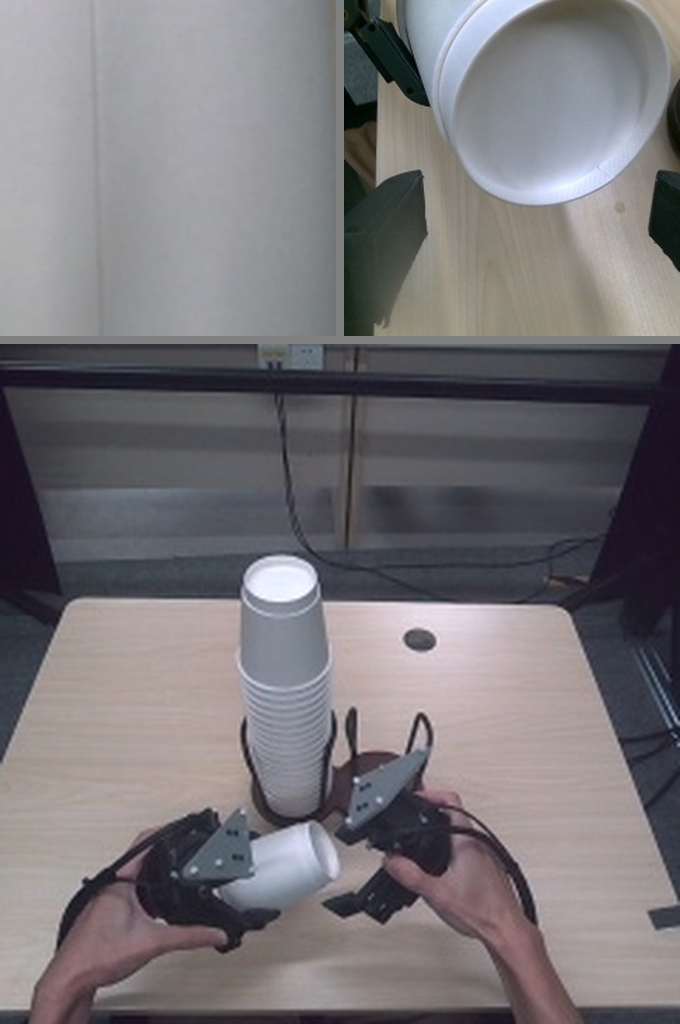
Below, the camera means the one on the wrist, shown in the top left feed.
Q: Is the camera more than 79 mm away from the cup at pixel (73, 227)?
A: no
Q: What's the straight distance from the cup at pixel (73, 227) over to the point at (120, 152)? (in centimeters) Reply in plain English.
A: Taking depth into account, the cup at pixel (73, 227) and the point at (120, 152) are 0.8 cm apart.
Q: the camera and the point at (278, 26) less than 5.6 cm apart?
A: no
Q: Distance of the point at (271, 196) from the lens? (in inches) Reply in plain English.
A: The point at (271, 196) has a depth from the camera of 2.7 in.
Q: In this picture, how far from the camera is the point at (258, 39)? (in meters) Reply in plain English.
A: The point at (258, 39) lies at roughly 0.068 m from the camera.
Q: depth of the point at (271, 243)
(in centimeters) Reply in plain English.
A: From where the picture was taken, the point at (271, 243) is about 6.7 cm away.
